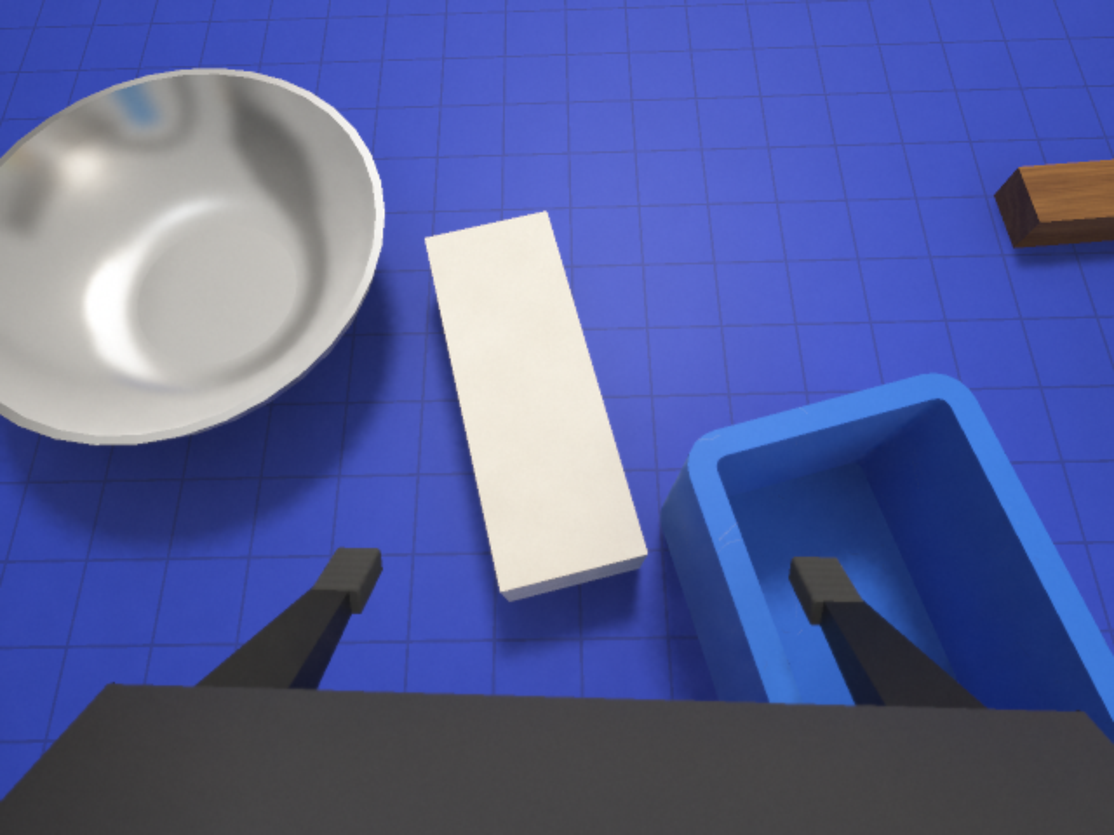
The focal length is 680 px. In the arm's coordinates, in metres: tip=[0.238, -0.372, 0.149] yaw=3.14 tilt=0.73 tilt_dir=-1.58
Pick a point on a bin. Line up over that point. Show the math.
Bin: at (899, 541)
Where the gripper would land if lowered vertically: (581, 594)
Gap right in the image ≈ 0.107 m
Gap up in the image ≈ 0.019 m
Image right, in the arm's axes = (cos(yaw), sin(yaw)) = (cos(3.14), sin(3.14)) = (-1.000, 0.002)
Image up, in the arm's axes = (-sin(yaw), cos(yaw)) = (-0.002, -1.000)
Move = gap right × image right + gap up × image up = 0.107 × (-1.000, 0.002) + 0.019 × (-0.002, -1.000) = (-0.107, -0.019) m
Goal = tip + move = (0.238, -0.372) + (-0.107, -0.019) = (0.131, -0.391) m
Length of the move = √((-0.107)² + (-0.019)²) = 0.109 m
Lined up to begin with (within 0.02 m)? 0.109 ≥ 0.02, so no
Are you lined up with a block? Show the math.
Block: at (533, 409)
Where the gripper would land if lowered vertically: (581, 594)
Gap right in the image ≈ -0.016 m
Gap up in the image ≈ 0.056 m
Image right, in the arm's axes = (cos(yaw), sin(yaw)) = (cos(3.14), sin(3.14)) = (-1.000, 0.002)
Image up, in the arm's axes = (-sin(yaw), cos(yaw)) = (-0.002, -1.000)
Move = gap right × image right + gap up × image up = -0.016 × (-1.000, 0.002) + 0.056 × (-0.002, -1.000) = (0.016, -0.056) m
Goal = tip + move = (0.238, -0.372) + (0.016, -0.056) = (0.254, -0.428) m
Length of the move = √(0.016² + (-0.056)²) = 0.058 m
Lined up (within 0.02 m)? 0.058 ≥ 0.02, so no
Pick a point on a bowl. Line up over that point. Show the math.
Bowl: at (178, 254)
Where the gripper would land if lowered vertically: (581, 594)
Gap right in the image ≈ -0.167 m
Gap up in the image ≈ 0.132 m
Image right, in the arm's axes = (cos(yaw), sin(yaw)) = (cos(3.14), sin(3.14)) = (-1.000, 0.002)
Image up, in the arm's axes = (-sin(yaw), cos(yaw)) = (-0.002, -1.000)
Move = gap right × image right + gap up × image up = -0.167 × (-1.000, 0.002) + 0.132 × (-0.002, -1.000) = (0.167, -0.132) m
Goal = tip + move = (0.238, -0.372) + (0.167, -0.132) = (0.405, -0.504) m
Length of the move = √(0.167² + (-0.132)²) = 0.213 m
Lined up to begin with (within 0.02 m)? 0.213 ≥ 0.02, so no
